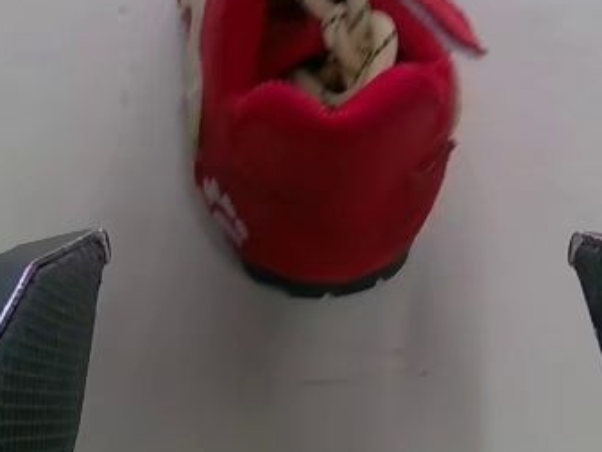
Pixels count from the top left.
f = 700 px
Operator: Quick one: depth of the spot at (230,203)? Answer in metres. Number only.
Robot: 0.149
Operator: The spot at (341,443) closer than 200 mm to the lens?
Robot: yes
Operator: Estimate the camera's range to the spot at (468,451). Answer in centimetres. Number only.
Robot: 15.9
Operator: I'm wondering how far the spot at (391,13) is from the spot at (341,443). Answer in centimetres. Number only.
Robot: 9.5
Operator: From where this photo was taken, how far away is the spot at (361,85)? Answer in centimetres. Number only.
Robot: 12.8
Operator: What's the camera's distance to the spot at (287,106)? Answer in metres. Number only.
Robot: 0.120
